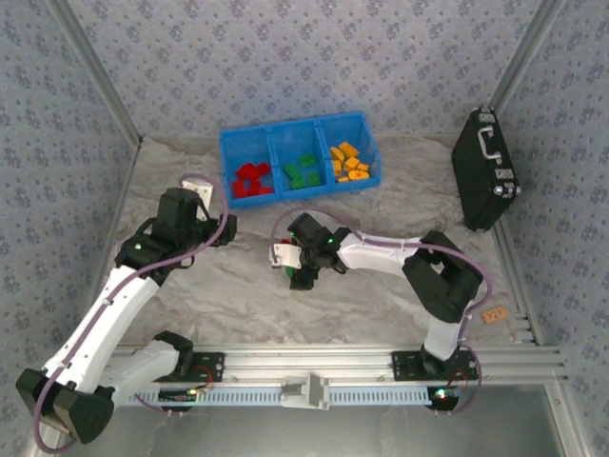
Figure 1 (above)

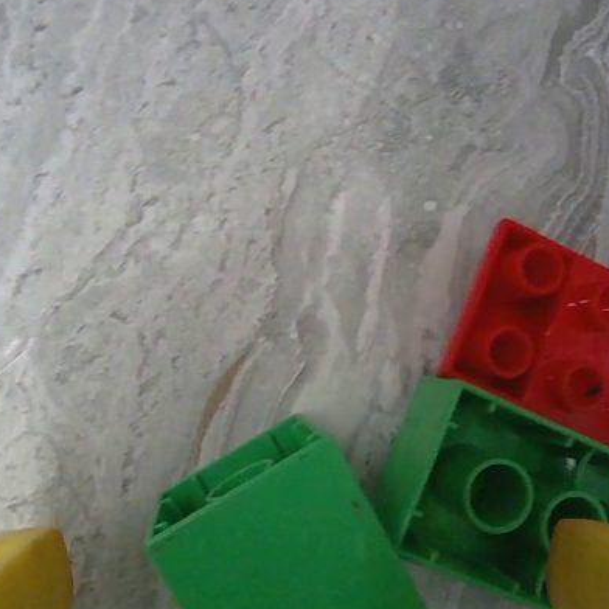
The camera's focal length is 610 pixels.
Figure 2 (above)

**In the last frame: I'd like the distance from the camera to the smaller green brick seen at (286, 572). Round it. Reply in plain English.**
The z-distance from the camera to the smaller green brick seen at (286, 572) is 9cm.

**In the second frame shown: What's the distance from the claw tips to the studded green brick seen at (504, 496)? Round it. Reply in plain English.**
The gap from the gripper tips to the studded green brick seen at (504, 496) is around 4cm.

